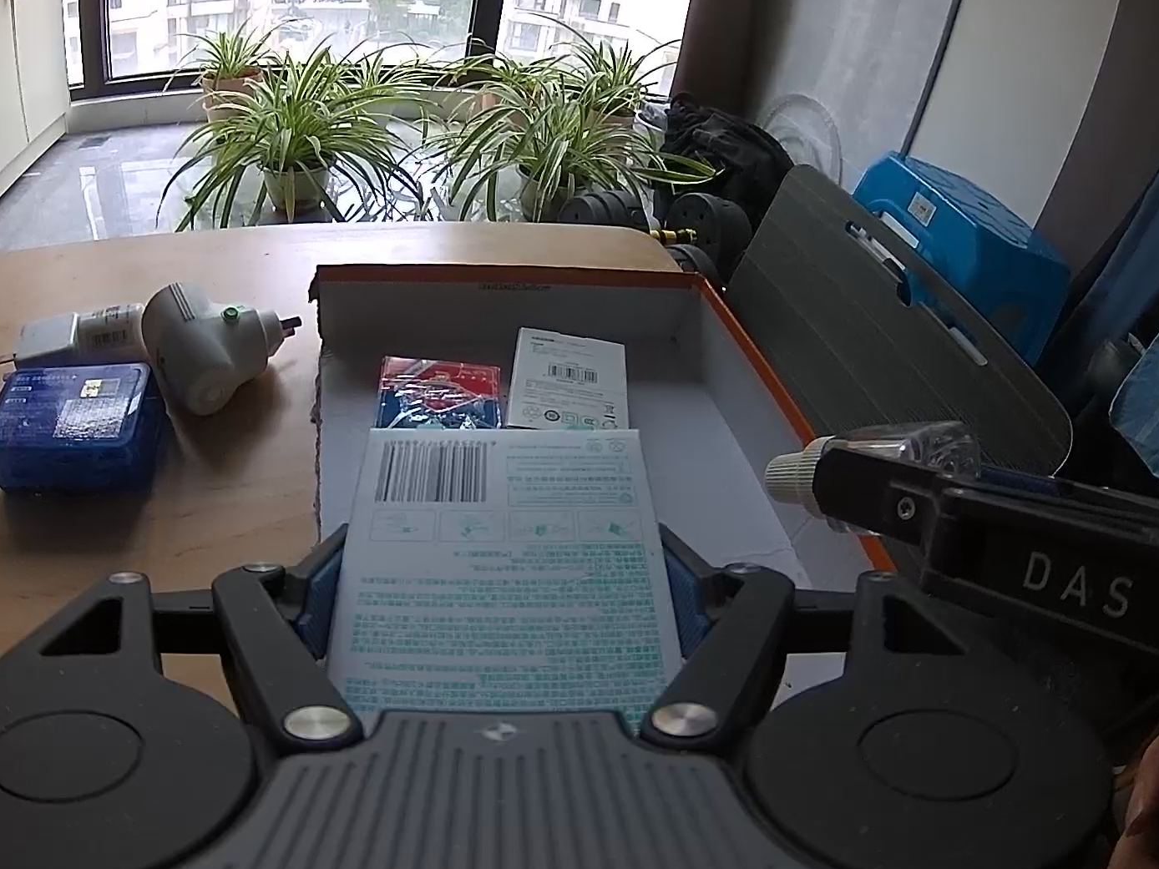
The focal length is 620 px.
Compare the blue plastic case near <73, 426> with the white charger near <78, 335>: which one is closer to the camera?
the blue plastic case
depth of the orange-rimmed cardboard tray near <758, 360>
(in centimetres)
roughly 31.3cm
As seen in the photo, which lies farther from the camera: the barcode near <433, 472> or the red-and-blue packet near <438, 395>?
the red-and-blue packet
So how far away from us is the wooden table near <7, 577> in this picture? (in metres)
roughly 0.202m
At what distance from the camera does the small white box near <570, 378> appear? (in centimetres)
roughly 30.7cm
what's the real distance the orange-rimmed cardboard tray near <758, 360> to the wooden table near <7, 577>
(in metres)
roughly 0.386m
